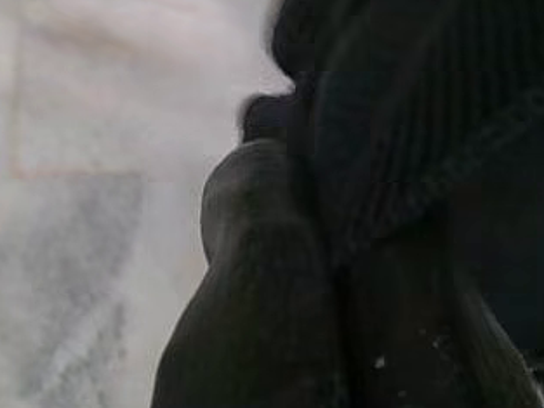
Estimate the distance from the camera to pixel [152, 158].
69.1 cm

Tell me how far into the scene pixel [318, 299] sits, measured from the camera.
6.1 cm

How far do you reckon pixel [152, 158] is from pixel [117, 0]?
17.6 cm

Report the depth value at pixel [132, 216].
68.2 cm

which one is more distant pixel [122, 230] or pixel [305, 195]
Pixel [122, 230]

